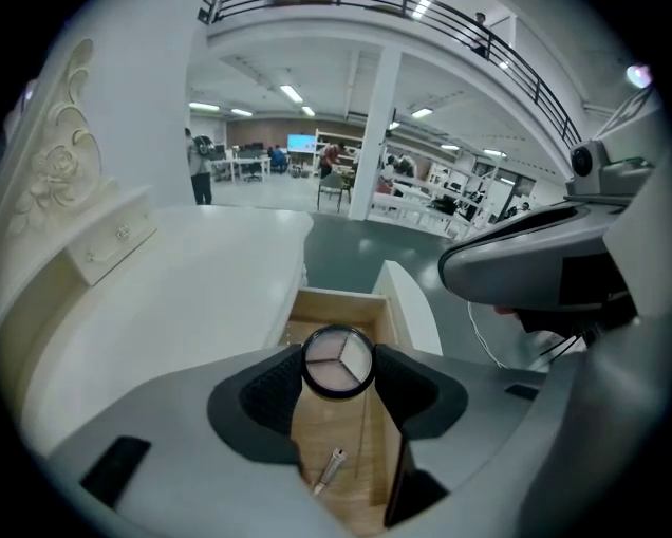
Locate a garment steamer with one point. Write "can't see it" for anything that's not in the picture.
can't see it
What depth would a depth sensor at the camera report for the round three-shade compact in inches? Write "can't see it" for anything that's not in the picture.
Approximately 3.5 inches.
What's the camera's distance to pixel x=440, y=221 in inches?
I'd estimate 114.1 inches.
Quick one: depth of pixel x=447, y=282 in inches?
2.8 inches.
